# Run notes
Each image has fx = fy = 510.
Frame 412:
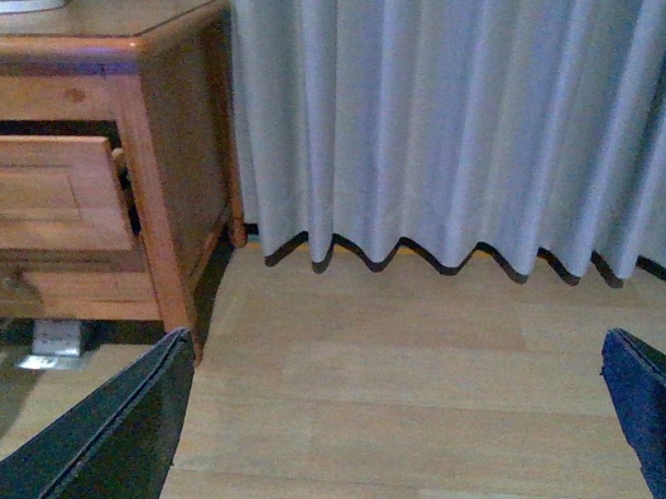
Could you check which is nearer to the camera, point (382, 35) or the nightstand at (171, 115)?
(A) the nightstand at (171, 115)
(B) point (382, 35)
A
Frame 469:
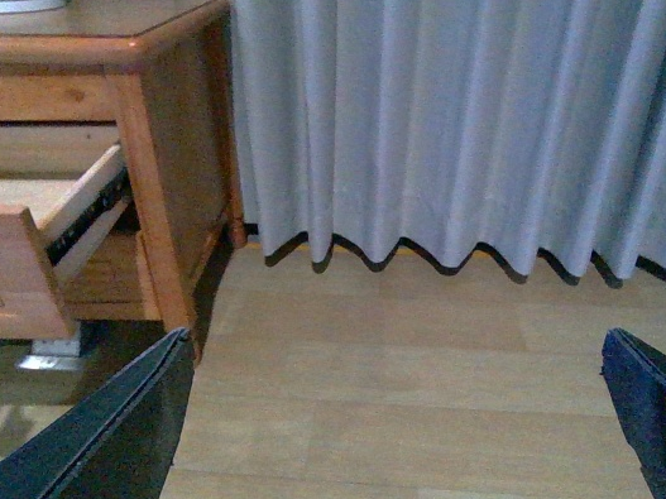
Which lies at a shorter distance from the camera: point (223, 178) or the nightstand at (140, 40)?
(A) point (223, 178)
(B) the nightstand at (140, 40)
B
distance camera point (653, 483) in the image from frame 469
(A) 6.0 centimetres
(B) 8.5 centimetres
B
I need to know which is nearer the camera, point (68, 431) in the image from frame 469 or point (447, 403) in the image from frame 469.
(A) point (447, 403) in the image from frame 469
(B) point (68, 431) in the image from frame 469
B
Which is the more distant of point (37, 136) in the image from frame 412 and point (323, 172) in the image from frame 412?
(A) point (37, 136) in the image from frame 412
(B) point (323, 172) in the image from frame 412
B
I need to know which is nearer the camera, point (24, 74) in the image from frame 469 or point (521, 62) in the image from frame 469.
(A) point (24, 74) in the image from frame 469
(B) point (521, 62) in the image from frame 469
A
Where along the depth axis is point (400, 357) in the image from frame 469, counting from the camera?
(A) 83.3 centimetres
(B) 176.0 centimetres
A
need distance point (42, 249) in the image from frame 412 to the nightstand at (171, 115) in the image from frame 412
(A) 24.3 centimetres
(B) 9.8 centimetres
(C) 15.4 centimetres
A
